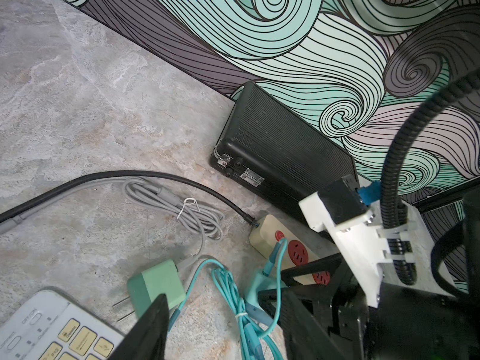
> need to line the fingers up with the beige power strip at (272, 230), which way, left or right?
Looks like right.
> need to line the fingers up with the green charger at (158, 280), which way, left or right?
Looks like left.
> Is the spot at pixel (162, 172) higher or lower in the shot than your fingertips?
In the shot, the spot at pixel (162, 172) appears higher than the fingertips.
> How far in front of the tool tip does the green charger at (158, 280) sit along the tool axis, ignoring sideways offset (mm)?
Approx. 72 millimetres.
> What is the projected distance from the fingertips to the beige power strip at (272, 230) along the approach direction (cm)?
Close to 17.0 centimetres.
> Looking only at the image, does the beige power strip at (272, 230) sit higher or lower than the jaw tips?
The beige power strip at (272, 230) is higher in the image.
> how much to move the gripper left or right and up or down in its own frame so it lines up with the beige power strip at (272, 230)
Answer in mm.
It's 68 millimetres right and 101 millimetres down.
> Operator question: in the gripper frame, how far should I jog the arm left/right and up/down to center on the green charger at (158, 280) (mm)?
The gripper should go 65 millimetres left and 78 millimetres down.
